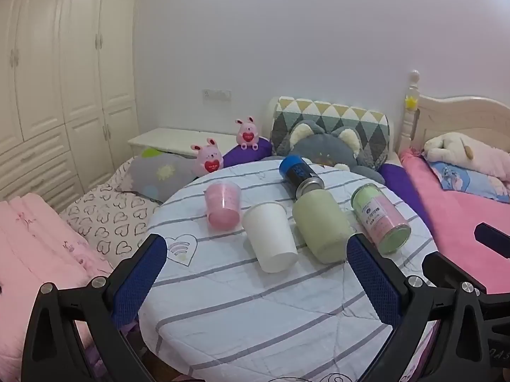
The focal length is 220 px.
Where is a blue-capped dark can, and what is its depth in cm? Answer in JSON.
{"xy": [296, 172], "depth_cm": 44.5}
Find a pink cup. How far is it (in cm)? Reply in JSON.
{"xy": [221, 196], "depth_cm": 35.8}
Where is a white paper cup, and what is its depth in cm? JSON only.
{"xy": [264, 221], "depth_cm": 29.8}
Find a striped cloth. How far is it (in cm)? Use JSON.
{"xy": [249, 331], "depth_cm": 20.0}
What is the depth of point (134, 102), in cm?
177.6
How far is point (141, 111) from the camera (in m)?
1.809
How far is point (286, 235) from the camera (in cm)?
28.2
